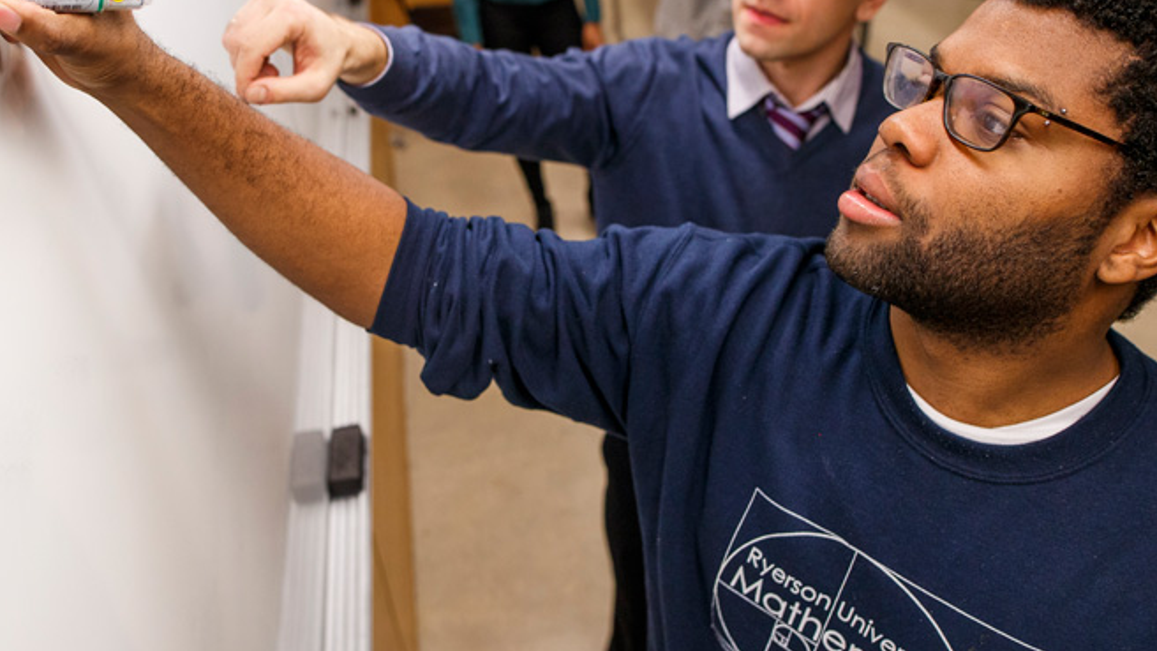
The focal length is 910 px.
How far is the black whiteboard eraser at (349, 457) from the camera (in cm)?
135.4
